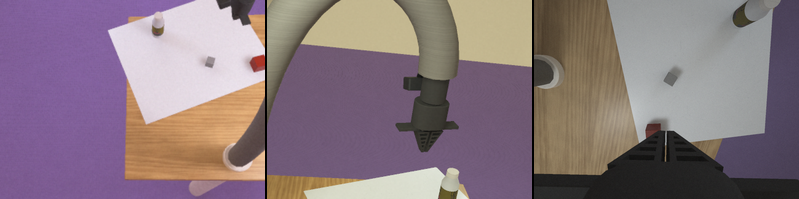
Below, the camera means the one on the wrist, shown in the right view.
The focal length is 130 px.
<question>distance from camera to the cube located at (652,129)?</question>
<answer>Looks like 373 mm.</answer>
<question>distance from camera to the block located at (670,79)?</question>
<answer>Looks like 344 mm.</answer>
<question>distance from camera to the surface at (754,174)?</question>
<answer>Looks like 1563 mm.</answer>
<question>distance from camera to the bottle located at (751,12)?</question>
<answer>Looks like 255 mm.</answer>
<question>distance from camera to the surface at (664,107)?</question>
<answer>Looks like 394 mm.</answer>
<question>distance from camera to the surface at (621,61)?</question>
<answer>Looks like 358 mm.</answer>
